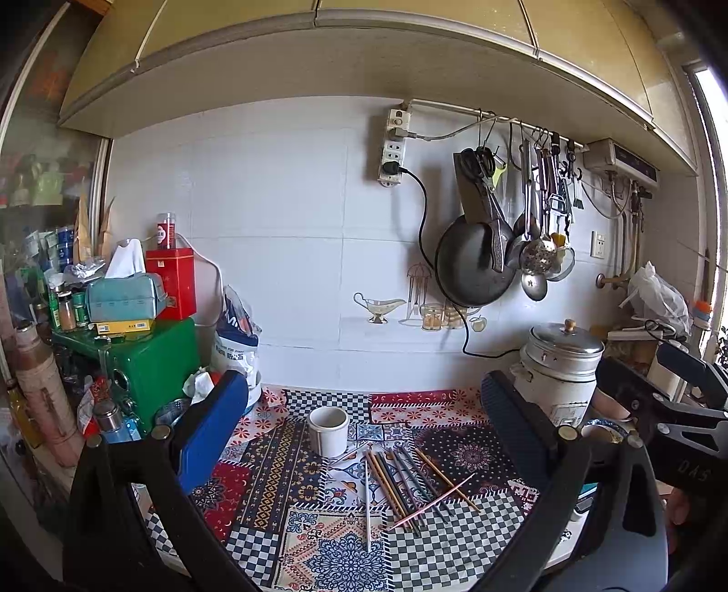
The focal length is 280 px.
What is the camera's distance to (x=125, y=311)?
0.488 meters

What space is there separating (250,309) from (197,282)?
0.619 ft

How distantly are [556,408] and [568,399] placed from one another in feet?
0.127

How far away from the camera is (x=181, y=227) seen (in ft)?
2.212

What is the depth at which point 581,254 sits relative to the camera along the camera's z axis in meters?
0.707

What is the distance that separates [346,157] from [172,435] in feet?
2.298

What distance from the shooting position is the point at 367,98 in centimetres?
61.2

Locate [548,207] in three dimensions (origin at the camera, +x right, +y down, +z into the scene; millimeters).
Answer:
(470, -219, 583)

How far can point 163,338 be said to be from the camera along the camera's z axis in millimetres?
540

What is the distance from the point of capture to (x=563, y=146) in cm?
57.6

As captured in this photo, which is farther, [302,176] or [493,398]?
[302,176]

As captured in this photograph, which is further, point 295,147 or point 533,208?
point 295,147

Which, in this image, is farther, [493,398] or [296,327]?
[296,327]

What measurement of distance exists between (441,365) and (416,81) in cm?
75.1

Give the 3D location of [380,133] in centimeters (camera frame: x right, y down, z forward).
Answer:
(4.0, -40.9, 63.6)

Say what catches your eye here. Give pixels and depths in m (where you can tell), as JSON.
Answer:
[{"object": "green box", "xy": [137, 364], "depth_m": 0.436}, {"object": "metal lidded pot", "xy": [562, 374], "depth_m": 0.525}, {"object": "patterned patchwork cloth", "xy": [319, 538]}, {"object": "white cup", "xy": [329, 431], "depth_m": 0.532}]

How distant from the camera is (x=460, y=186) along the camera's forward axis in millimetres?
601

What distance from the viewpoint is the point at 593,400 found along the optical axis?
24.11 inches
